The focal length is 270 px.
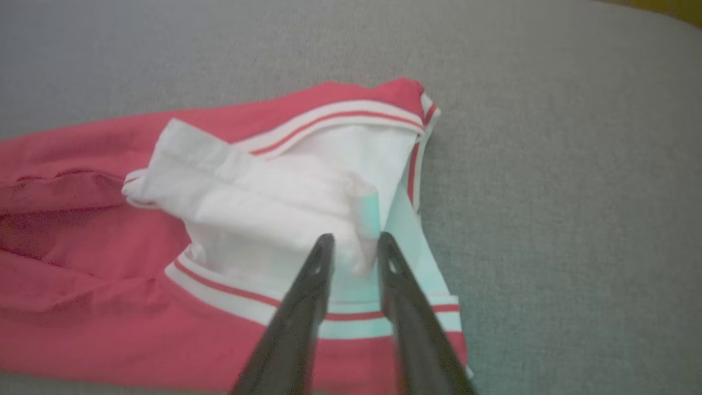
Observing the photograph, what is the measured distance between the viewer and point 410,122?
0.455 ft

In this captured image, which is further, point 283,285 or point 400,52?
point 400,52

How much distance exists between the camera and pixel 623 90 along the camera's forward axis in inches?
7.80

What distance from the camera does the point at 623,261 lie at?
0.507 ft

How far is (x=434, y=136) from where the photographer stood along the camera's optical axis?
0.601ft

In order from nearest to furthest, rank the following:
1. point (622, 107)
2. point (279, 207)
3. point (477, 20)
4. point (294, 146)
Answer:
point (279, 207) → point (294, 146) → point (622, 107) → point (477, 20)

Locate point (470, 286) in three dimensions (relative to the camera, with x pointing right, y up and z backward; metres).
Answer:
(0.068, -0.038, -0.153)

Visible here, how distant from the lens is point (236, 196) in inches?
5.04

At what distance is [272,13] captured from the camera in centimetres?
24.0

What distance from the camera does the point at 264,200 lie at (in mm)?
127

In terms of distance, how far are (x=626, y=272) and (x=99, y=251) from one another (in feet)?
1.039

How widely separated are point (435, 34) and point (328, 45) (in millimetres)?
88

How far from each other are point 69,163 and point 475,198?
0.801 ft

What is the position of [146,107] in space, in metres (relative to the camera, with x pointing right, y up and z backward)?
(-0.159, 0.087, -0.204)

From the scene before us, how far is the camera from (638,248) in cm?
15.7

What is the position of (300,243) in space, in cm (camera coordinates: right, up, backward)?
(-2.2, -1.1, -11.9)

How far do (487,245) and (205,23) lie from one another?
300 mm

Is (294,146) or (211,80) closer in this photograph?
(294,146)

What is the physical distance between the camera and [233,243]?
0.433ft

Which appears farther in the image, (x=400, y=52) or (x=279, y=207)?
(x=400, y=52)

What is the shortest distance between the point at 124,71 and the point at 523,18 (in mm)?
348

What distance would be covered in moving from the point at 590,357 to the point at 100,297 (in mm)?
270

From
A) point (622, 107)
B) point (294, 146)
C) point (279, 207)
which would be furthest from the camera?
point (622, 107)
